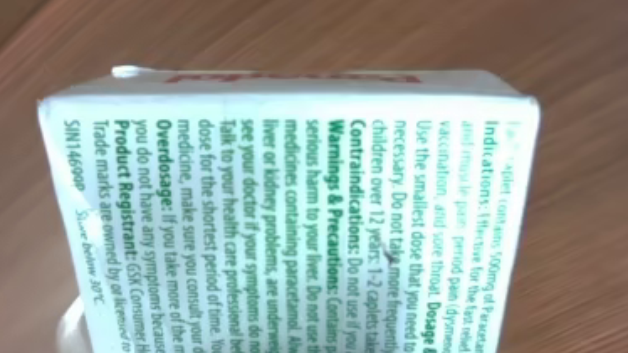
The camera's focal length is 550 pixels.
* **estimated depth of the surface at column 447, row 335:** 6.5 centimetres
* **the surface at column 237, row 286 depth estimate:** 6.3 centimetres
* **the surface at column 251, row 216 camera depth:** 6.0 centimetres
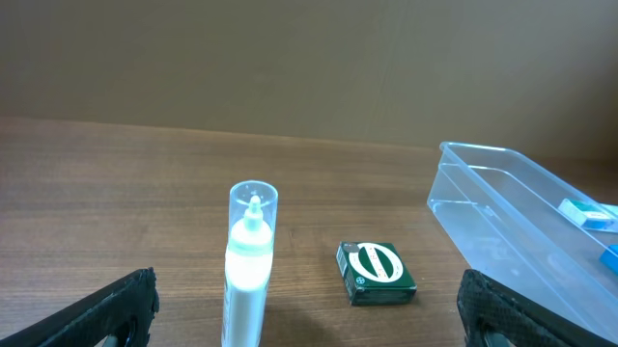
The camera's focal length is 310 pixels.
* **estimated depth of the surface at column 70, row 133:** 50.4 centimetres
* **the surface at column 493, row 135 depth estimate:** 71.5 centimetres
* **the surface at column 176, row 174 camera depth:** 44.8 centimetres
